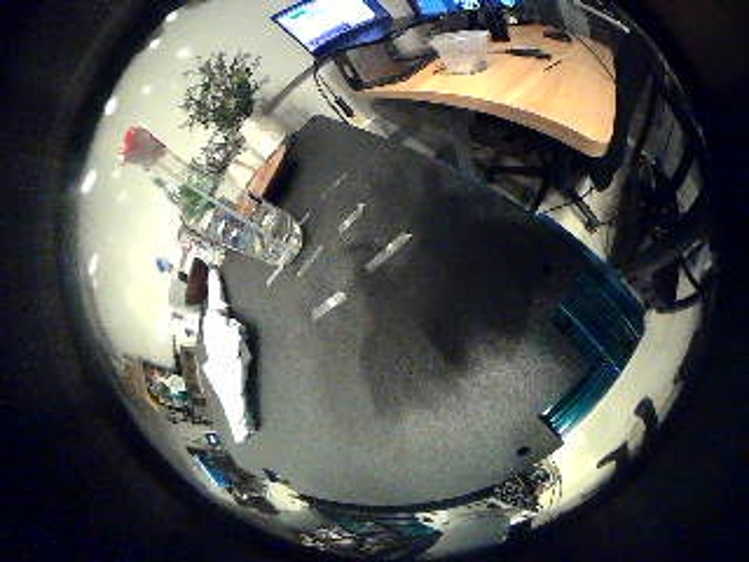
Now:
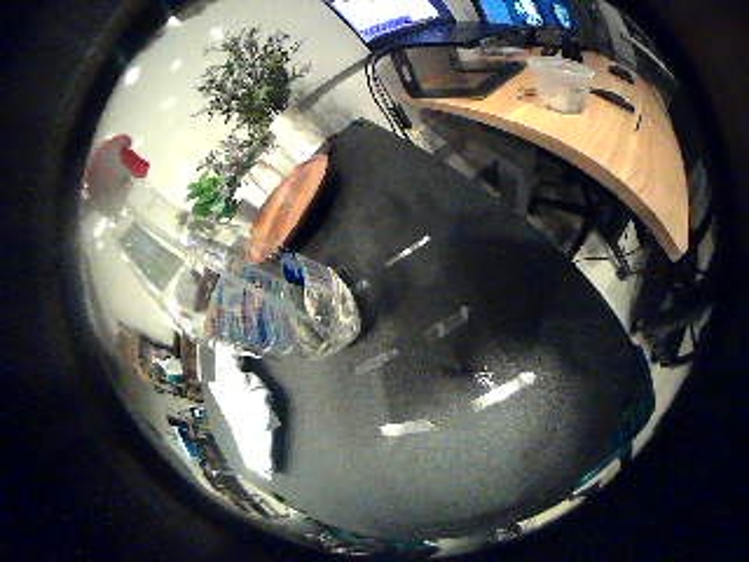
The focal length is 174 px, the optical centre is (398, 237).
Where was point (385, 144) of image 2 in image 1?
[335, 130]
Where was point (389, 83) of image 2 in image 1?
[335, 81]
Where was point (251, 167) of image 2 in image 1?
[227, 167]
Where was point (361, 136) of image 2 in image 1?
[315, 128]
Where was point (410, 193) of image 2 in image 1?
[341, 155]
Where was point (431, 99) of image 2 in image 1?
[370, 89]
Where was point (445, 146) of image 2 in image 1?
[399, 131]
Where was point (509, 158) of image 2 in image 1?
[442, 126]
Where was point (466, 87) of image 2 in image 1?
[396, 74]
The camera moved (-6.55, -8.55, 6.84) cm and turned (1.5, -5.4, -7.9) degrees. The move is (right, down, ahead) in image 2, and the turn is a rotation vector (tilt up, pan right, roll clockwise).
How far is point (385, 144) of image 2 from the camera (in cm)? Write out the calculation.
Match in image 1: (335, 130)
Lens distortion: too large to triangulate
Estimated depth: about 30.1 cm
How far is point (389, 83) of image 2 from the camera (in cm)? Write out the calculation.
Match in image 1: (335, 81)
Lens distortion: too large to triangulate
Estimated depth: about 47.9 cm
